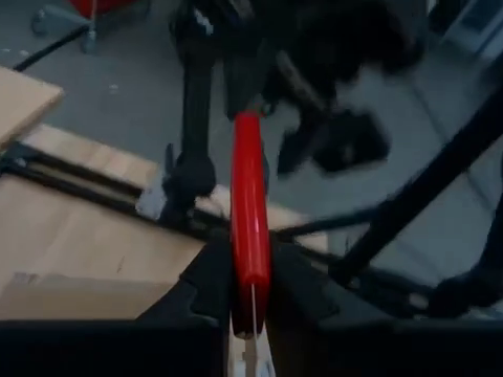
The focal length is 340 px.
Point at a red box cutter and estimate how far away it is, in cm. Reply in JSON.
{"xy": [250, 246], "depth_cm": 9.1}
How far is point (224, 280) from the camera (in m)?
0.074
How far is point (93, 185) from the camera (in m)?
0.713
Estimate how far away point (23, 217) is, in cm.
62.6
